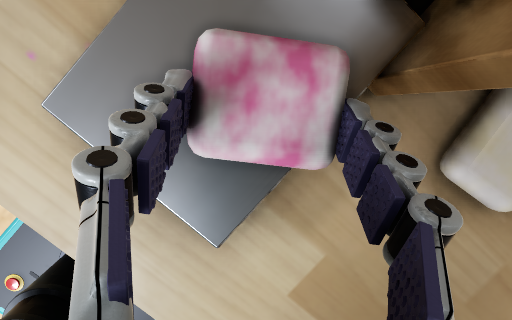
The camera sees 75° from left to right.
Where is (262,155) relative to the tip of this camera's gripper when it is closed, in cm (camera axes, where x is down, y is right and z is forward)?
(1.5, -0.2, 0.4)

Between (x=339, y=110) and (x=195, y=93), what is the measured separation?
65 millimetres

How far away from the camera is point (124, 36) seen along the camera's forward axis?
17.9 centimetres

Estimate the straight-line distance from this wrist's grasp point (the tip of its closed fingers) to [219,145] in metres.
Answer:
0.024

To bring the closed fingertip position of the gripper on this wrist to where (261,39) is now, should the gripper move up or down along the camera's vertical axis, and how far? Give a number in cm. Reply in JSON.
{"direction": "up", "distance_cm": 3.6}

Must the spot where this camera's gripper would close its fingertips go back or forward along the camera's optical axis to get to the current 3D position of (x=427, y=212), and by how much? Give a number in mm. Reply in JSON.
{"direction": "back", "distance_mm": 54}

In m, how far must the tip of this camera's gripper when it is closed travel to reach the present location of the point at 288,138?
0.012

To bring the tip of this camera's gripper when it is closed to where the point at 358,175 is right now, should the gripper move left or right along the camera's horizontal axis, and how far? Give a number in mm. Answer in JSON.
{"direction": "right", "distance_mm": 35}

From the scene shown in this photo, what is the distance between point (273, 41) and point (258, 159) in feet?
0.174

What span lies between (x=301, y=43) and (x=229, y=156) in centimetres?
6.0

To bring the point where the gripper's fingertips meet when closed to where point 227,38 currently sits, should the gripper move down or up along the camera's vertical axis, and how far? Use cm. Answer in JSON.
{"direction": "up", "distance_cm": 3.5}

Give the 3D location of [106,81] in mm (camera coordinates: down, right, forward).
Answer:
(-43, -82, 182)

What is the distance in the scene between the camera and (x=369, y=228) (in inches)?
4.48

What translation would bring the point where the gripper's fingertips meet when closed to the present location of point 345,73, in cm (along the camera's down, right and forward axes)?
(-2.2, 3.5, 0.0)

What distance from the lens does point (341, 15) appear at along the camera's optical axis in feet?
0.605

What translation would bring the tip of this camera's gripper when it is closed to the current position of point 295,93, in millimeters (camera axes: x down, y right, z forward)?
(-12, 13, -2)

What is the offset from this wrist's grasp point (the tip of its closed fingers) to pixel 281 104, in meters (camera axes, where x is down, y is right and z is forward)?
(-0.008, 0.006, -0.001)

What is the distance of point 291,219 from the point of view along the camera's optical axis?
0.234 meters

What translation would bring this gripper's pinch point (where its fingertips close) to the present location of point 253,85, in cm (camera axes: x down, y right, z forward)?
(-1.6, -0.6, -0.3)

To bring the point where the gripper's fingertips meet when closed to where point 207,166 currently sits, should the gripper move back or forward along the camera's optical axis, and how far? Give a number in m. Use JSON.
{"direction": "forward", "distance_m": 0.045}
